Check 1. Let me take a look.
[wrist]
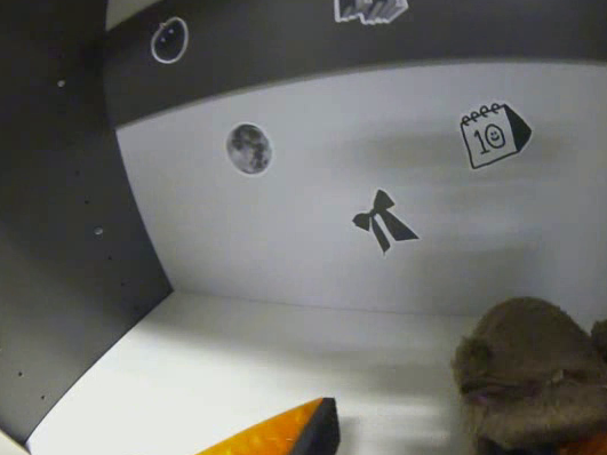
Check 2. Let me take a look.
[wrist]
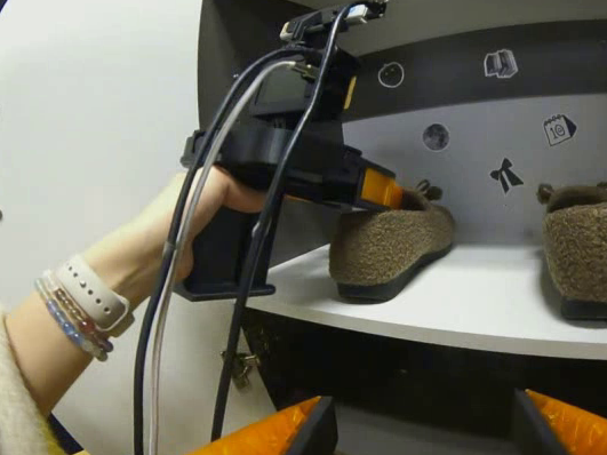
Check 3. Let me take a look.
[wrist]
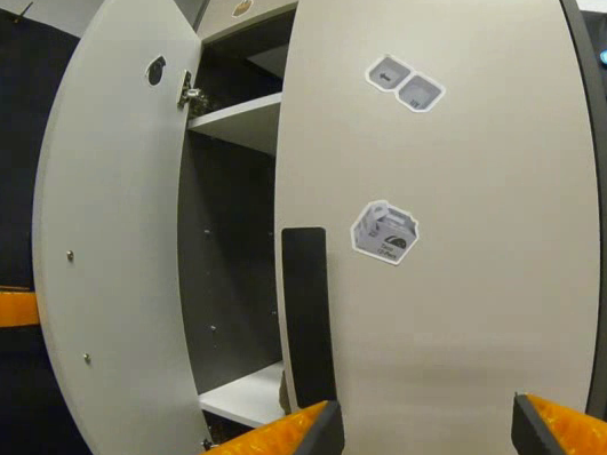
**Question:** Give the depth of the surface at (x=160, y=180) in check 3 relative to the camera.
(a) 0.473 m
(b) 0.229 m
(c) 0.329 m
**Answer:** (a) 0.473 m

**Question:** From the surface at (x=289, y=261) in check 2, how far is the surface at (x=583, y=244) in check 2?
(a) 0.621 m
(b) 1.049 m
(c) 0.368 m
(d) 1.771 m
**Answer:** (c) 0.368 m

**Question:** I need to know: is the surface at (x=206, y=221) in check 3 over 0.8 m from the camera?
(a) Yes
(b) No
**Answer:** (b) No

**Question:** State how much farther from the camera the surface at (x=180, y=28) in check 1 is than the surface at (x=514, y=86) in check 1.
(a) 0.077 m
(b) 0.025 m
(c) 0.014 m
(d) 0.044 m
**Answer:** (a) 0.077 m

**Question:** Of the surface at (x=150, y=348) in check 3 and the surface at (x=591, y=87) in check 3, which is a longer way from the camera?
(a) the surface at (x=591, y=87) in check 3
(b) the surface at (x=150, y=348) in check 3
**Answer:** (b) the surface at (x=150, y=348) in check 3

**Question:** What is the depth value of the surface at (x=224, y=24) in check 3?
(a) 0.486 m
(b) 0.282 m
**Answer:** (a) 0.486 m

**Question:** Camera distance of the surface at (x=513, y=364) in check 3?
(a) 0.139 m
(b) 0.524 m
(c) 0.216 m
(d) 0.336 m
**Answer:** (c) 0.216 m

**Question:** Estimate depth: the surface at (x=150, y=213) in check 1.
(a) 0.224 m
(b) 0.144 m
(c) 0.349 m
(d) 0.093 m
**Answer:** (c) 0.349 m

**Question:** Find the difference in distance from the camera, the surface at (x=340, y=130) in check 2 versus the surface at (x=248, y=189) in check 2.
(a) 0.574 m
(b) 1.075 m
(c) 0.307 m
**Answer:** (c) 0.307 m

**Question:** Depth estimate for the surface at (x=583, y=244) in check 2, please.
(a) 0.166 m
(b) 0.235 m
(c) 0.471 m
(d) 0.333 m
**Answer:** (a) 0.166 m

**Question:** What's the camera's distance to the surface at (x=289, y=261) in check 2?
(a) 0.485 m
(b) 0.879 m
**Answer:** (a) 0.485 m

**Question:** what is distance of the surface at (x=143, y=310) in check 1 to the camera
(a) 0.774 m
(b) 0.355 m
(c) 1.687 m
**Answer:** (b) 0.355 m

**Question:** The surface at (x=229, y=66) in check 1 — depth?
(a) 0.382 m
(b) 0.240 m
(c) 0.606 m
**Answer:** (b) 0.240 m

